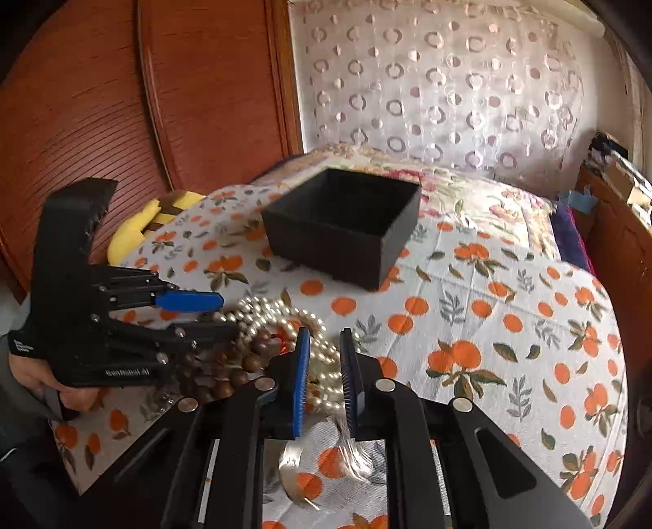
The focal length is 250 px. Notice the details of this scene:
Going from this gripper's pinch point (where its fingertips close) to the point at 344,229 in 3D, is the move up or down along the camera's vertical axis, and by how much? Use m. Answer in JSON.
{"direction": "up", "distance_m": 0.071}

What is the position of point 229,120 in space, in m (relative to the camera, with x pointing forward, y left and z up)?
(0.883, 0.413, 0.668)

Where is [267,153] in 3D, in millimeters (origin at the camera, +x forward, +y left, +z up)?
(1172, 294, 627)

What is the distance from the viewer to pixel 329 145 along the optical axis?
53.32 inches

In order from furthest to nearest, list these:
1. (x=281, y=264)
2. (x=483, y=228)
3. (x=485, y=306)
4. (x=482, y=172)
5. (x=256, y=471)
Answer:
(x=482, y=172)
(x=483, y=228)
(x=281, y=264)
(x=485, y=306)
(x=256, y=471)

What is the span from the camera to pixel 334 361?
16.5 centimetres

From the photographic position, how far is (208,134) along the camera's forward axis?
2.696 feet

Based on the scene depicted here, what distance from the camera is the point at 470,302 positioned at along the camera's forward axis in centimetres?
19.8

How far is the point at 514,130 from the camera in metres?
1.208

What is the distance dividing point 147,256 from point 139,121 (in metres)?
0.679

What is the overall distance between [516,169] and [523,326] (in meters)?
1.971

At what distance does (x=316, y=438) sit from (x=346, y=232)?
14.8cm

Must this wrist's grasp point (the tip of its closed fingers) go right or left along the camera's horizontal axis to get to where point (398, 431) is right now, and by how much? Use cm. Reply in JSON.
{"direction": "right", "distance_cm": 1.9}

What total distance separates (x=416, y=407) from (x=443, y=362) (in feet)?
0.383

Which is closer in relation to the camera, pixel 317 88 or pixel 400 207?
pixel 400 207

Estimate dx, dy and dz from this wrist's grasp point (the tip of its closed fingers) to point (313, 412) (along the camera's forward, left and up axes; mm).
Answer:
(15, 8, -52)

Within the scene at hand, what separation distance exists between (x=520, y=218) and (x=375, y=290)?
965 millimetres

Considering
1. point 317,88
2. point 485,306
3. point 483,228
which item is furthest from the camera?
point 317,88

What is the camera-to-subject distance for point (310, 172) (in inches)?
41.49

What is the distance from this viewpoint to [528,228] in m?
0.723

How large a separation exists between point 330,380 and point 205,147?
1020 millimetres

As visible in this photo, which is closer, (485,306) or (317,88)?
(485,306)

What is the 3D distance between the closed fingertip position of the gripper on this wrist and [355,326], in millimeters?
69

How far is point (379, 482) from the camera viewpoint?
107 mm

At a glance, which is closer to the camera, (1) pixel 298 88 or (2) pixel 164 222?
(2) pixel 164 222

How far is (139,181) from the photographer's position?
0.665m

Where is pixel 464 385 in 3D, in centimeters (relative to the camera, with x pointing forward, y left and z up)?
(14.5, -9.9, -7.8)
